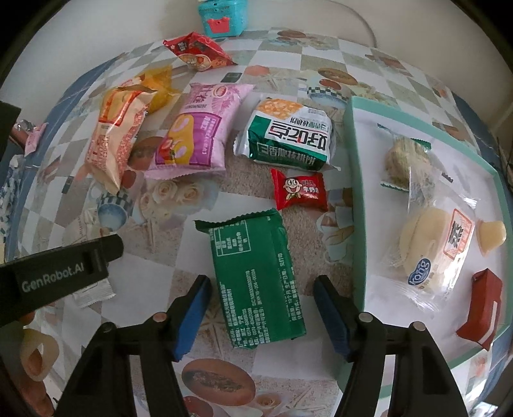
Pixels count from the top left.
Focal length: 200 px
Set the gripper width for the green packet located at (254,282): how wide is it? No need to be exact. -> 4 centimeters
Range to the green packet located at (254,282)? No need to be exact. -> 10 centimeters
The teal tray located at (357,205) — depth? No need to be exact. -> 12 centimeters
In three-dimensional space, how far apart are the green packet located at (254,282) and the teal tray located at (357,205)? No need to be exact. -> 8 centimeters
